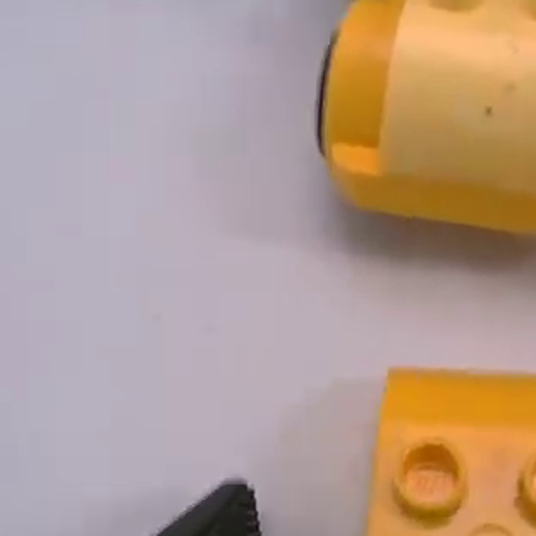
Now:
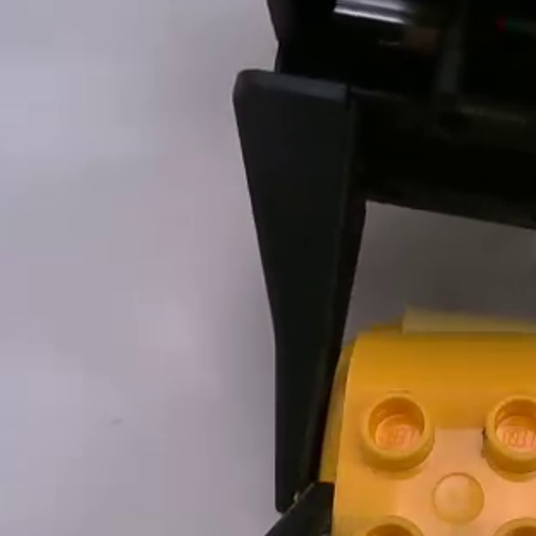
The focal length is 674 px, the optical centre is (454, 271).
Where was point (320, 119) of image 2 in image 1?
out of view
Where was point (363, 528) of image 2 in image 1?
moved
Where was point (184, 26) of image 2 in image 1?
out of view
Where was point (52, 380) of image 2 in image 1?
[77, 4]
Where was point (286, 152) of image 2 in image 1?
out of view
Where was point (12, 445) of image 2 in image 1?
[44, 43]
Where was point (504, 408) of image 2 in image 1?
moved
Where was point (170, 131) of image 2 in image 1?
out of view
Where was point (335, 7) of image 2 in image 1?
out of view
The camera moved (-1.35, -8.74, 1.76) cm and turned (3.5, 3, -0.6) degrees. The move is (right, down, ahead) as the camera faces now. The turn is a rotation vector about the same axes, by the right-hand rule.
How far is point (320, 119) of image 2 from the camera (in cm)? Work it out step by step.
In image 1: out of view, so can't triangulate
Estimated depth ≈ 11.3 cm
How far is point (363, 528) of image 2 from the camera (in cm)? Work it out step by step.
In image 1: it moved, so can't triangulate
Estimated depth ≈ 7.9 cm
